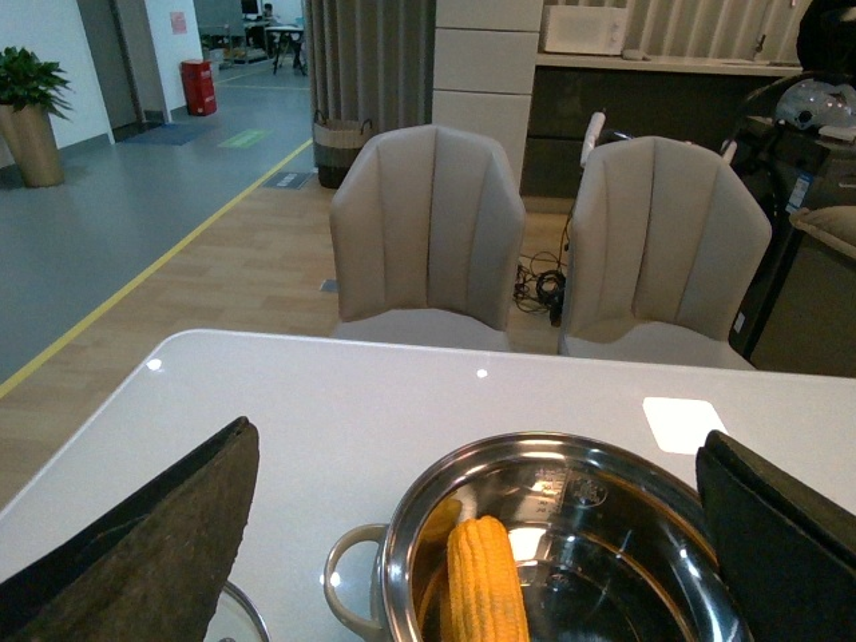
Give me the range from the camera to the pot at pixel column 562, row 462.
=> Approximately 407 millimetres.
Locate the corn and estimate the distance from the camera (millimetres).
=> column 483, row 590, 346 millimetres
